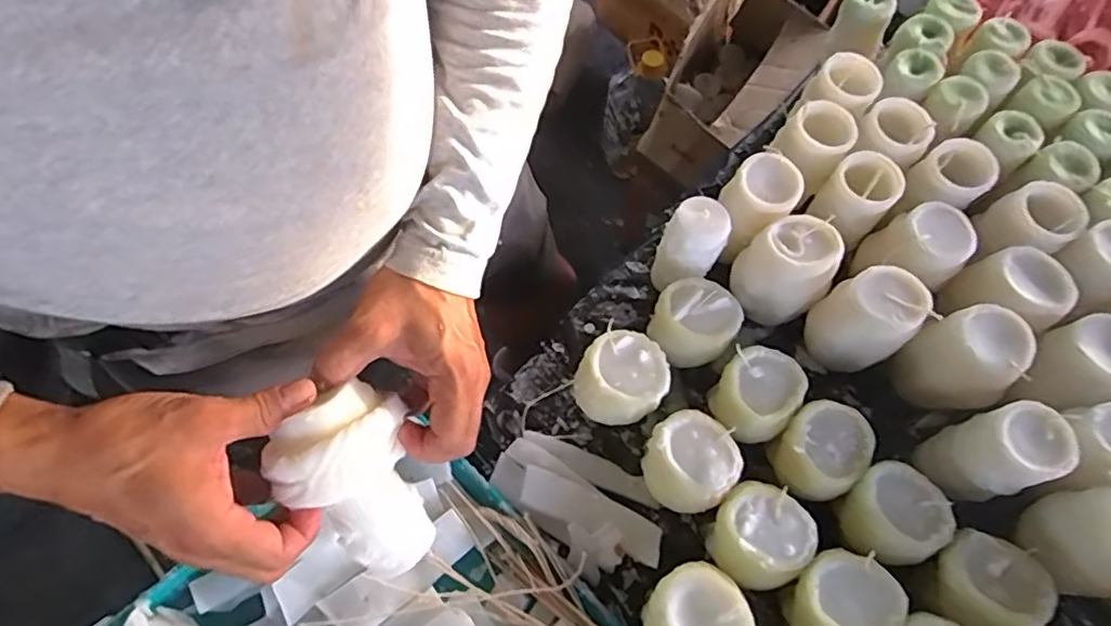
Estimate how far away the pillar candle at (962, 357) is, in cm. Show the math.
Opposite edges: (890, 359), (1034, 359)
Physical size ≈ 12.4 cm
Size in the image = 1034 - 890 = 144 px
Focal length ≈ 630 px
Distance = focal length * physical size / size in the image = 630 * 12.4 / 144 = 54.2 cm
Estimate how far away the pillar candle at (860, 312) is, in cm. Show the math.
Opposite edges: (817, 362), (915, 276)
Physical size ≈ 11.5 cm
Size in the image = sqrt((915 - 817)^2 + (362 - 276)^2) = 130 px
Distance = focal length * physical size / size in the image = 630 * 11.5 / 130 = 55.7 cm
